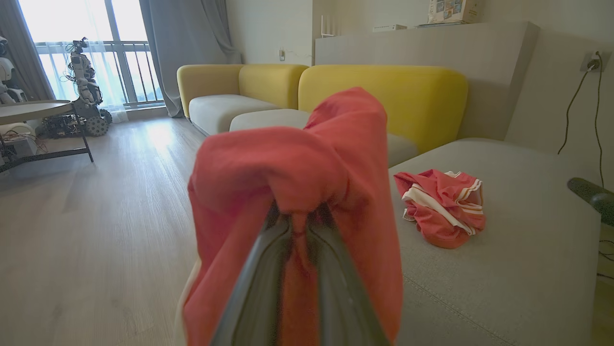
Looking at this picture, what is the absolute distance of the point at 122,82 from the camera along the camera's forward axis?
2955 mm

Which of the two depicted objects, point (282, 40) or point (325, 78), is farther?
point (282, 40)

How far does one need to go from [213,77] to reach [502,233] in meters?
2.79

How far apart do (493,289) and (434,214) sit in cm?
14.8

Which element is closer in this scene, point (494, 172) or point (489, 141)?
point (494, 172)

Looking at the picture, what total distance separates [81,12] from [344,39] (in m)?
3.01

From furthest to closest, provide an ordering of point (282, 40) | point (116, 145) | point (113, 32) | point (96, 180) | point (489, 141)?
point (113, 32)
point (282, 40)
point (116, 145)
point (96, 180)
point (489, 141)

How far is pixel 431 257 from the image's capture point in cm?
43.4

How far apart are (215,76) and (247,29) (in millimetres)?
839

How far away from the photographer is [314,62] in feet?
6.91

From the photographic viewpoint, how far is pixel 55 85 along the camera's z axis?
2423 millimetres

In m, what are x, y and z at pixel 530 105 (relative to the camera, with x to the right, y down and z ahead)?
(1.154, -0.313, 1.153)

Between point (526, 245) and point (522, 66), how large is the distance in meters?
1.07

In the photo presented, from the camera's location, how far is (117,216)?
1.14m

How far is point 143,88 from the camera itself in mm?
3095

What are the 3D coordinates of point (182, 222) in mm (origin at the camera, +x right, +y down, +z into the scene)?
(-576, 262, 1097)

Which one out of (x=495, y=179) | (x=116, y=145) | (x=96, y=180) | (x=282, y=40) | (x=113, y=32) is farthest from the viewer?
(x=113, y=32)

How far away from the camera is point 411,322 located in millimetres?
396

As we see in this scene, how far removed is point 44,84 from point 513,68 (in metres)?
3.96

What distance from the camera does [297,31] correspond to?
7.206 ft

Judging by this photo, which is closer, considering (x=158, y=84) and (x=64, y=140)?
(x=64, y=140)

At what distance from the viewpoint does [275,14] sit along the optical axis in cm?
240.0

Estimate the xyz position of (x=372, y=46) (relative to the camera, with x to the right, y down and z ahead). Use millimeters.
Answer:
(461, -815, 1589)
